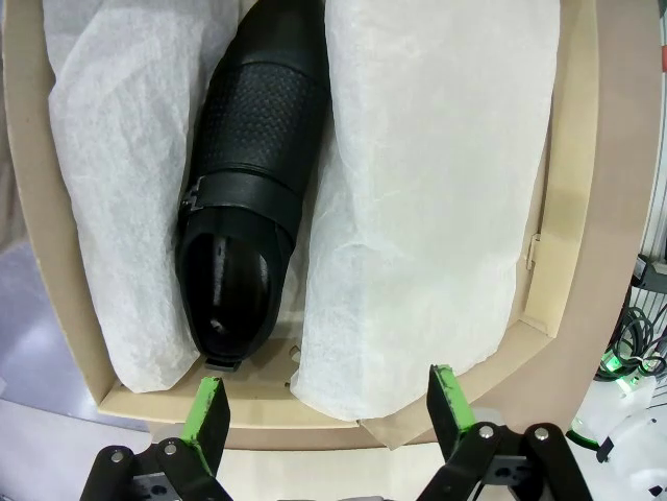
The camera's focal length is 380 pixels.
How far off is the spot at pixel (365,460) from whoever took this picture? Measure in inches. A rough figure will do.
17 inches
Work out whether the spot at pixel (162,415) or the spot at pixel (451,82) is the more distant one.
the spot at pixel (162,415)
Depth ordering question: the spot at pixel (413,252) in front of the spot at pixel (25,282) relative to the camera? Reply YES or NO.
YES
